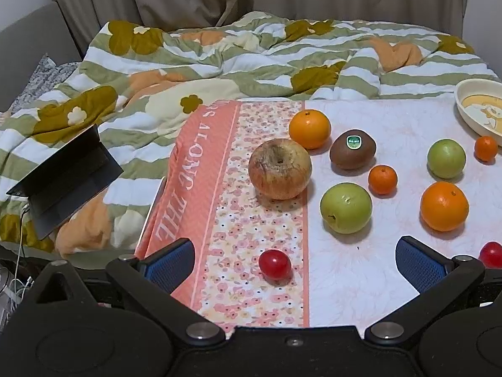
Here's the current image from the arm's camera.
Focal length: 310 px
**Does the kiwi located at column 352, row 150 measure less than 110mm from side to side? Write 1 for yes and 0 for no.**
1

**Which of the kiwi located at column 352, row 150 and the orange located at column 443, row 209 is at the greater distance from the camera?**
I think the kiwi.

